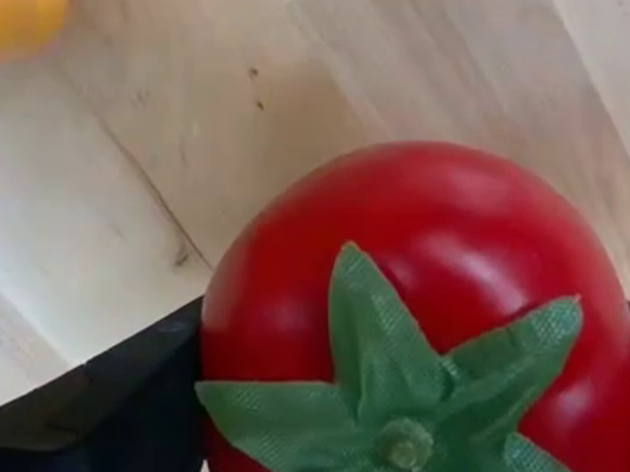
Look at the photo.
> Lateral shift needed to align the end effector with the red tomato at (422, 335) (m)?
left 0.004 metres
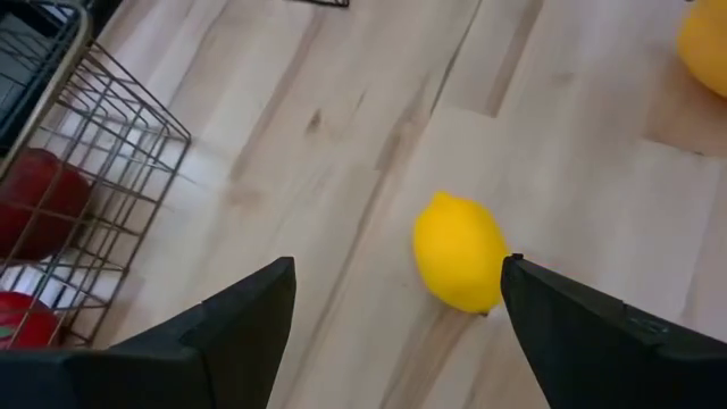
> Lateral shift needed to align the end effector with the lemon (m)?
right 0.037 metres
